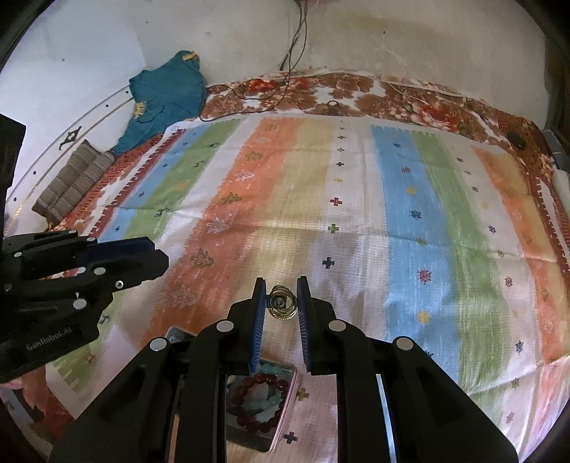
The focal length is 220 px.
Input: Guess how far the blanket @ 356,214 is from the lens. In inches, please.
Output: 13.2 in
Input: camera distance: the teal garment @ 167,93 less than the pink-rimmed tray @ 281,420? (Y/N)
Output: N
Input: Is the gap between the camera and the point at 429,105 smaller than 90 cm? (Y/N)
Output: Y
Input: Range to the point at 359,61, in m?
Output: 0.630 m
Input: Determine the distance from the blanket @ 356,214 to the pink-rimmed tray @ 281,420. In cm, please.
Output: 30.7 cm
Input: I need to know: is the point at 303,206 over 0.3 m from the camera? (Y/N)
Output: Y
